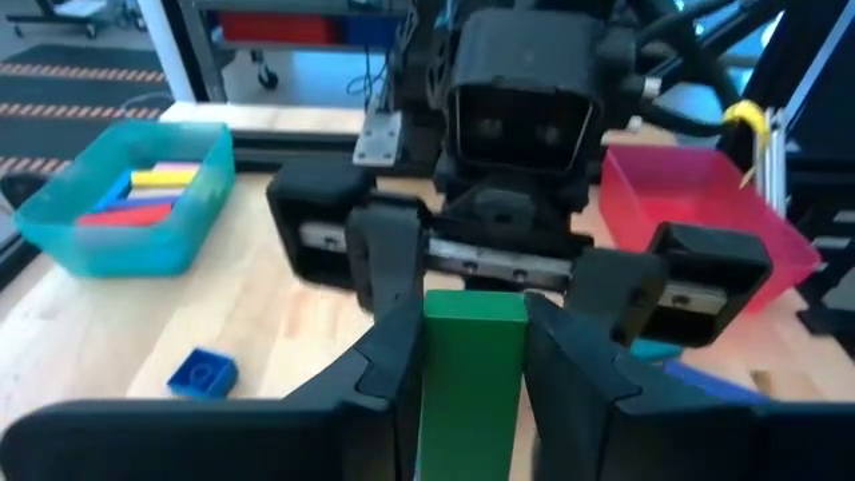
tip-to-long green block seen at <470, 368> offset (cm) = 0.1 left, then 0.5 down, then 1.3 back
